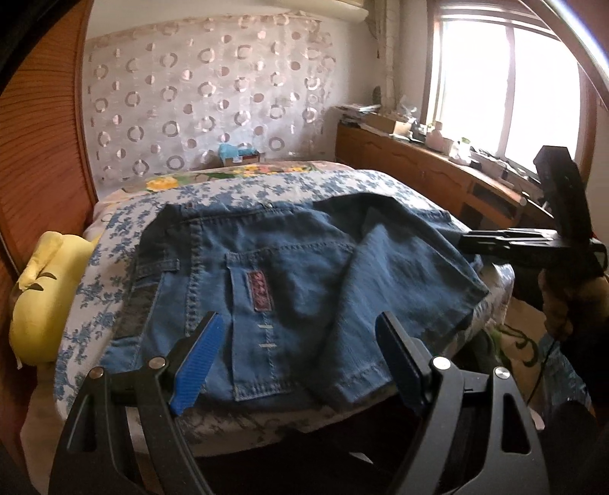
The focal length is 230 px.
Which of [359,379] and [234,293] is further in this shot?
[234,293]

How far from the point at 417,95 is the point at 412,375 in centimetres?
233.4

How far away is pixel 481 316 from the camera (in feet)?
0.75

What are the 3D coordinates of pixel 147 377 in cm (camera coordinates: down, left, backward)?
(4.1, 5.0, -5.8)

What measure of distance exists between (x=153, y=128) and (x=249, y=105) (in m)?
0.86

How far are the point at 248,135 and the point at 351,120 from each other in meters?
0.99

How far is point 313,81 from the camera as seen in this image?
5.752 ft

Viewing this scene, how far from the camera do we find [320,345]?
0.17 metres

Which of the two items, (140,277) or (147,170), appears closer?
(140,277)

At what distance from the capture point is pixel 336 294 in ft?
0.71

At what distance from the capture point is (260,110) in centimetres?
180.7

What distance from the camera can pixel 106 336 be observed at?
166 mm

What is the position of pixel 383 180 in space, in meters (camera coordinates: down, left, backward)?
(-0.195, -0.220, -0.565)

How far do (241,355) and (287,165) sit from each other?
58.39 inches

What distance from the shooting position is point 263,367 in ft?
0.50

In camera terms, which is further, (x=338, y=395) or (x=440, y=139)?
(x=440, y=139)

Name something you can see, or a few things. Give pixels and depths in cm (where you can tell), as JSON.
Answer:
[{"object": "plush toy", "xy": [46, 297]}, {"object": "bed", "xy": [244, 187], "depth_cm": 46.1}, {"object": "wardrobe", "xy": [42, 126]}]

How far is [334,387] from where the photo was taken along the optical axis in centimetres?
13.7
